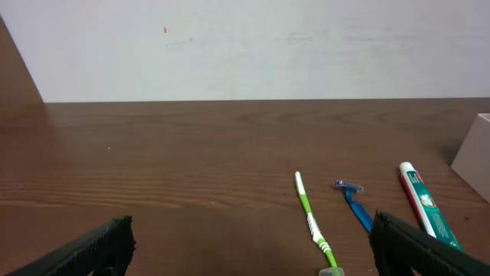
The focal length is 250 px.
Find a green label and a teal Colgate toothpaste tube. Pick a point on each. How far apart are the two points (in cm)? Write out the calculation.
Green label: at (445, 234), depth ≈ 26.3 cm
Teal Colgate toothpaste tube: at (429, 215), depth ≈ 28.1 cm
Difference in the image plane ≈ 1.6 cm
Depth difference = 28.1 - 26.3 = 1.8 cm
Distance = √(difference in the image plane² + depth difference²) = √(1.6² + 1.8²) = 2.4 cm
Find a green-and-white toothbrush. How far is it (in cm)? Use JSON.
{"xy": [317, 234], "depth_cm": 27.3}
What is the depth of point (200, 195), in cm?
34.2
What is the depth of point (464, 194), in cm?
32.9
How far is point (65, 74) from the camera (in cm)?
59.5
